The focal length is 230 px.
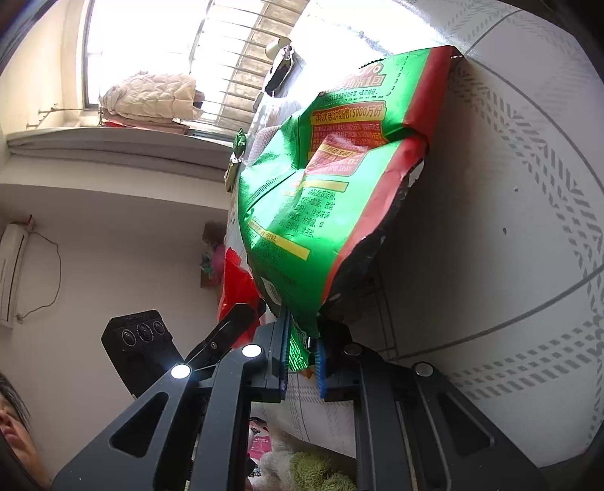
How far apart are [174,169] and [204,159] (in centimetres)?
20.3

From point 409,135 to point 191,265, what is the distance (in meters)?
1.86

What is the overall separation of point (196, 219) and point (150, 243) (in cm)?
54.9

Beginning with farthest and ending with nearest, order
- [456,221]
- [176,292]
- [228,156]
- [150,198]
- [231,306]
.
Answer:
[176,292]
[228,156]
[150,198]
[231,306]
[456,221]

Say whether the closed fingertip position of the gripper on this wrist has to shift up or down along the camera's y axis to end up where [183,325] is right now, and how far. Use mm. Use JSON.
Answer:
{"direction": "down", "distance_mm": 530}

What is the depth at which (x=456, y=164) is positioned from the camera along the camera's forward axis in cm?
6.7

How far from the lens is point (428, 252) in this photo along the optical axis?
7.8 centimetres

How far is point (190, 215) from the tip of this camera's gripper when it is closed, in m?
1.38

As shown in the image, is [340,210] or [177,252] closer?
[340,210]

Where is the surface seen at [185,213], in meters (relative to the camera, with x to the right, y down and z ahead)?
(-0.693, -0.225, 1.291)

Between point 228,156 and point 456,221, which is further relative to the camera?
point 228,156

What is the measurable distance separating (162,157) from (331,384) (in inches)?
60.60

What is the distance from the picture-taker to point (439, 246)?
73mm

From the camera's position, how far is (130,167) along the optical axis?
1.10m

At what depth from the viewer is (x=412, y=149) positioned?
0.06m

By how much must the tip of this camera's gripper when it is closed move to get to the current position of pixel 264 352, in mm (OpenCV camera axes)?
(-14, 1, -50)

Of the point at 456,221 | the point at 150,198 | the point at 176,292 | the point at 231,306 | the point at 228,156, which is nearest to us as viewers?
the point at 456,221

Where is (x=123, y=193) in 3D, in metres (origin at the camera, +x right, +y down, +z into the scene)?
(-1.020, -0.328, 1.038)

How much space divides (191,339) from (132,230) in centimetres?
91.2

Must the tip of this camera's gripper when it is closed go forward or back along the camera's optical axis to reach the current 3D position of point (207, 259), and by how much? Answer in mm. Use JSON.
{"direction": "forward", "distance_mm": 1350}

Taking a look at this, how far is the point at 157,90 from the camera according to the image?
1269mm

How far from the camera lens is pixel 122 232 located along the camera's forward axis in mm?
1335

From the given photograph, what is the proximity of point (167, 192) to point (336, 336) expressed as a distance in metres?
1.40

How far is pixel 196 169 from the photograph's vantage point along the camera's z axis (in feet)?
4.25

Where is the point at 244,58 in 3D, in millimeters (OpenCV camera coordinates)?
(-490, -1718, 1520)

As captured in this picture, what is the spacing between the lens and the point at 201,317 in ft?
5.26

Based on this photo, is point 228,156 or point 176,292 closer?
point 228,156
